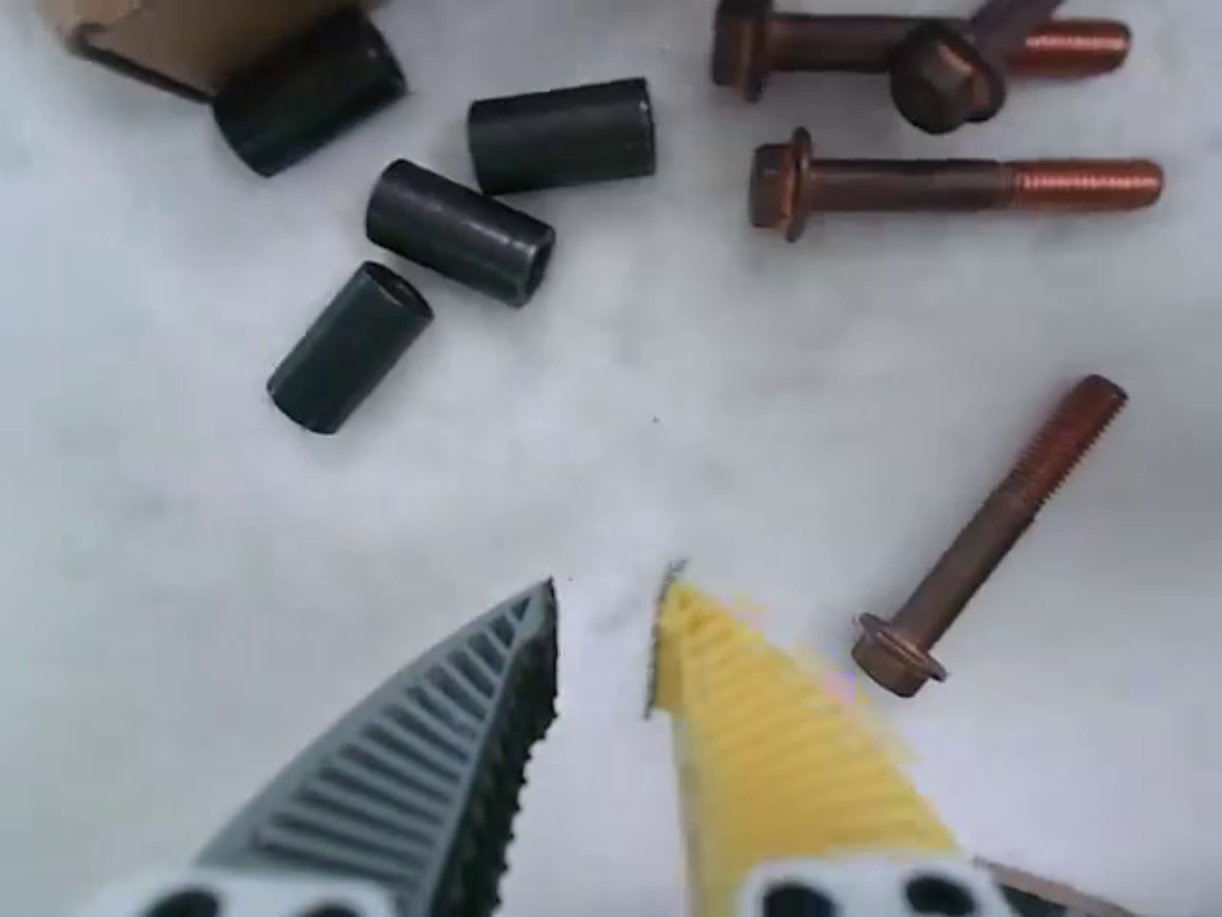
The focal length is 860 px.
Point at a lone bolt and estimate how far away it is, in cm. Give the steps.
Position in the image: (984, 533)
Edge pixels: (874, 679), (1110, 423)
Span in pixels = √((1110 - 874)² + (679 - 423)²) = 348 px
Actual span ≈ 6.8 cm
Depth = focal length · actual span / span in pixels = 860 · 6.8 / 348 = 16.8 cm
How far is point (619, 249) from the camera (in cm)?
17.8
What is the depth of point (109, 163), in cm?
19.0
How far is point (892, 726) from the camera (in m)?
0.188
